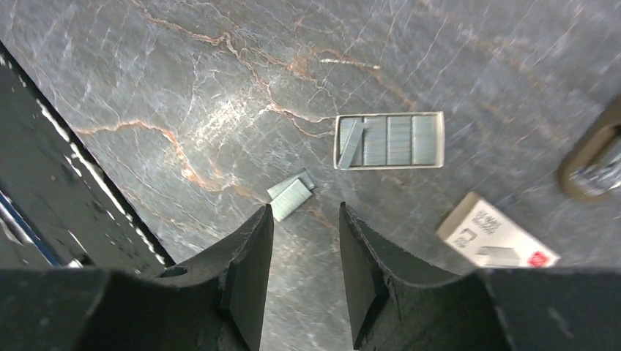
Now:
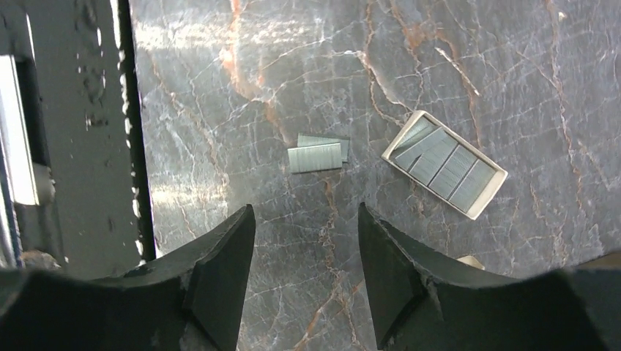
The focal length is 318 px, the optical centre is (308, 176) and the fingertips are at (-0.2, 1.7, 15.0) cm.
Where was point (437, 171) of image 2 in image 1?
[386, 148]
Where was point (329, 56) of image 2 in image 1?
[251, 124]
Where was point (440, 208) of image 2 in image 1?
[415, 172]
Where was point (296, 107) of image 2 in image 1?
[254, 173]
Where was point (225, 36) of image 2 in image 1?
[178, 161]
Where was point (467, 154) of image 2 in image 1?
[400, 120]
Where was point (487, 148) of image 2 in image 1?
[418, 100]
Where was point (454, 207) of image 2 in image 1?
[420, 167]
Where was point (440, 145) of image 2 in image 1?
[374, 128]
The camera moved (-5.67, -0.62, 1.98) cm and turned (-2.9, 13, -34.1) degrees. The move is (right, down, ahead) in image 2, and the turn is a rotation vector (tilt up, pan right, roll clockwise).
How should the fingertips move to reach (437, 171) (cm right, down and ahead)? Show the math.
In image 1: (386, 148)
Lens distortion: small
With the camera's turn undone = (386, 148) rotated by (2.9, -13, 34.1) degrees = (323, 160)
Disparity in x = 323 - 437 = -114 px
Pixels from centre = 323 - 308 = 15 px
Depth = (focal length * move right - pixels from centre * move ahead) / disparity = (318 * (-5.67) - 15 * 1.98) / (-114) = (-1803.06 - 29.7) / (-114) = -1832.76 / (-114) = 16.1 cm
Right of the camera = (x - centre x) * depth / focal length = (437 - 308) * 16.1 / 318 = 6.5 cm
Down from the camera = (y - centre y) * depth / focal length = (171 - 176) * 16.1 / 318 = -0.3 cm
Offset = (right, down, depth) - fingertips = (6.5, -0.3, 16.1) - (-0.2, 1.7, 15.0) = (6.7, -2.0, 1.1) cm
Between the fingers? no
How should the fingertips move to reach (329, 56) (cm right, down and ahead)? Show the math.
In image 1: (251, 124)
Lens distortion: small
With the camera's turn undone = (251, 124) rotated by (2.9, -13, 34.1) degrees = (223, 58)
Disparity in x = 223 - 329 = -106 px
Pixels from centre = 223 - 308 = -85 px
Depth = (focal length * move right - pixels from centre * move ahead) / disparity = (318 * (-5.67) - (-85) * 1.98) / (-106) = (-1803.06 - (-168.3)) / (-106) = -1634.76 / (-106) = 15.4 cm
Right of the camera = (x - centre x) * depth / focal length = (329 - 308) * 15.4 / 318 = 1.0 cm
Down from the camera = (y - centre y) * depth / focal length = (56 - 176) * 15.4 / 318 = -5.8 cm
Offset = (right, down, depth) - fingertips = (1.0, -5.8, 15.4) - (-0.2, 1.7, 15.0) = (1.2, -7.5, 0.4) cm
Between the fingers? no
